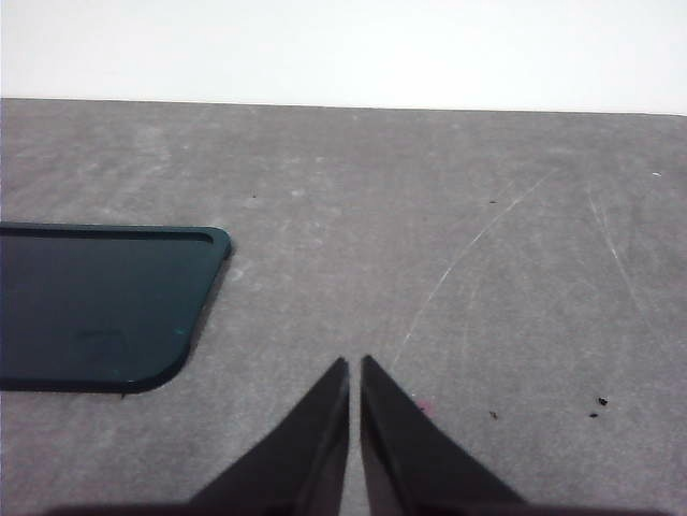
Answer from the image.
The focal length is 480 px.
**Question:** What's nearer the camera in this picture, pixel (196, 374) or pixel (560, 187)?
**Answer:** pixel (196, 374)

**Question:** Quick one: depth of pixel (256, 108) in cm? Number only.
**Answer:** 66.4

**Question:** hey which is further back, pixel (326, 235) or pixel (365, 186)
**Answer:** pixel (365, 186)

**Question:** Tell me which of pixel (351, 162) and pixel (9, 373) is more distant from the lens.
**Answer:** pixel (351, 162)

